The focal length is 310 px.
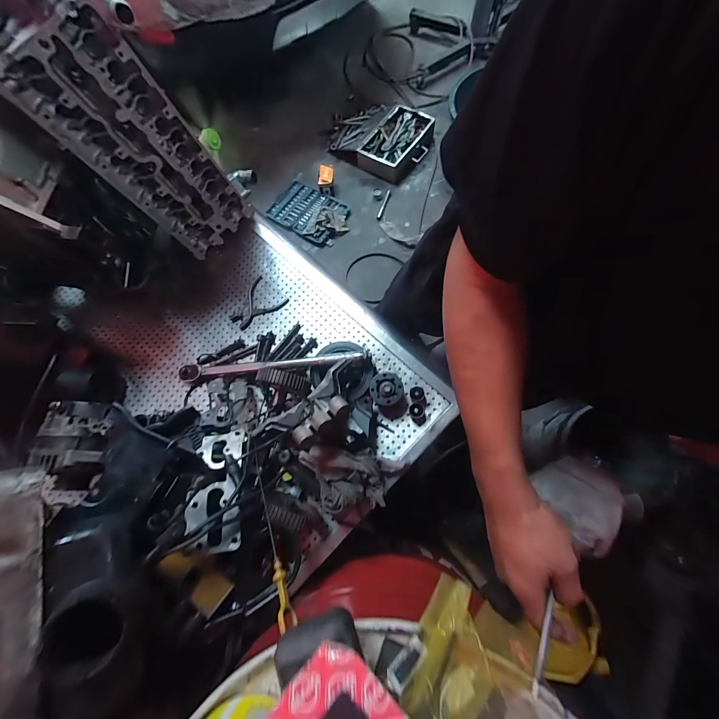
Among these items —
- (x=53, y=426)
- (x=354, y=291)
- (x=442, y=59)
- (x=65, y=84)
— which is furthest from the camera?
(x=442, y=59)

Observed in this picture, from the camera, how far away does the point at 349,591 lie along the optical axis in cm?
48.8

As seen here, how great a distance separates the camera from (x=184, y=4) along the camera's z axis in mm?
1292

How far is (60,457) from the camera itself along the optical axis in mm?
568

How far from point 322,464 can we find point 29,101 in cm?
75.6

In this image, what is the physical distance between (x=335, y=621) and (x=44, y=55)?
2.814 feet

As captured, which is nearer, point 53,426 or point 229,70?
point 53,426

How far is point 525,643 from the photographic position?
360 mm

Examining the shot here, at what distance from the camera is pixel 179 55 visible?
148.1cm

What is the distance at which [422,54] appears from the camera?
82.95 inches

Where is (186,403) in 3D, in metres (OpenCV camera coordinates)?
(-0.410, 0.104, 0.740)

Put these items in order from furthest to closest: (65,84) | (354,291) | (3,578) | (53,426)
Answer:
(354,291), (53,426), (65,84), (3,578)

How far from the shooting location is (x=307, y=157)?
6.030ft

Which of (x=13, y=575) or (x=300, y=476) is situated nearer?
(x=13, y=575)

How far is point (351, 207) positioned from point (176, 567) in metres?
1.69

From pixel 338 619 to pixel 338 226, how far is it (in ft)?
5.48

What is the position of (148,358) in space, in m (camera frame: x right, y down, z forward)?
(-0.532, -0.003, 0.789)

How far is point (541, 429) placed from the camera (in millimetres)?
1136

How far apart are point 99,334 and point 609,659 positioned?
1.74 meters

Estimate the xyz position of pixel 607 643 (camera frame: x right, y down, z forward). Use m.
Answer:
(0.779, 0.893, 0.982)

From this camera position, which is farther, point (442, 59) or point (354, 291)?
point (442, 59)

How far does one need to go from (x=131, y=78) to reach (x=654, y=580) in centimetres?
194.9

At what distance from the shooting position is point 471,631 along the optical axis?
0.35m
